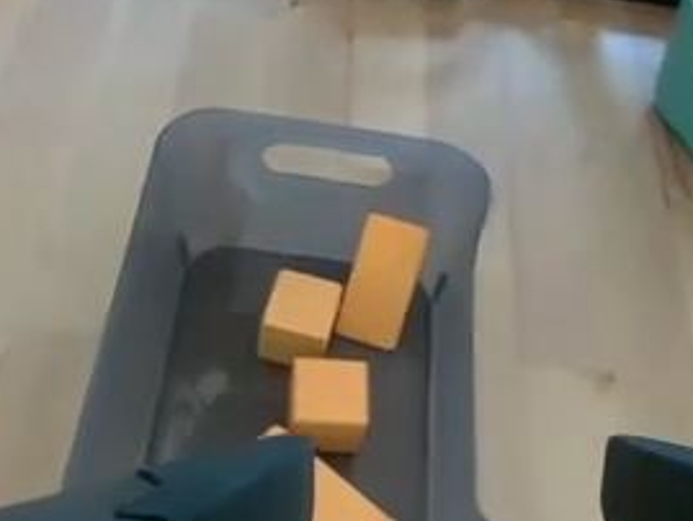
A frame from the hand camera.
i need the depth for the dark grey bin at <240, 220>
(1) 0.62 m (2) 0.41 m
2
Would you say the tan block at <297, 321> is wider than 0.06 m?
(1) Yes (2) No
2
